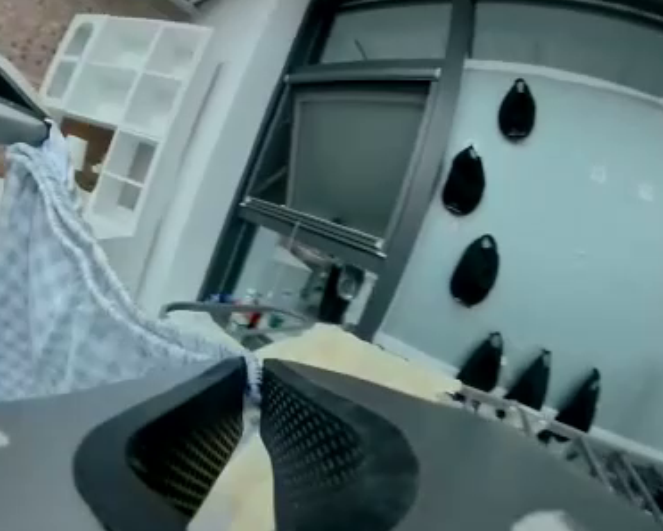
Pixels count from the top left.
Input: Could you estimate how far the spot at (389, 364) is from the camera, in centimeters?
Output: Maybe 60.8 cm.
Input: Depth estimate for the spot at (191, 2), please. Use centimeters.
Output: I'd say 129.1 cm.
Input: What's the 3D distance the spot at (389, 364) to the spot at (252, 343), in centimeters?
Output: Around 90.2 cm.
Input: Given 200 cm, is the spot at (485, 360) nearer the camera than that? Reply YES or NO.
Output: YES.
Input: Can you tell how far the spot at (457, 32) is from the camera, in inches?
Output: Roughly 35.5 in from the viewpoint.
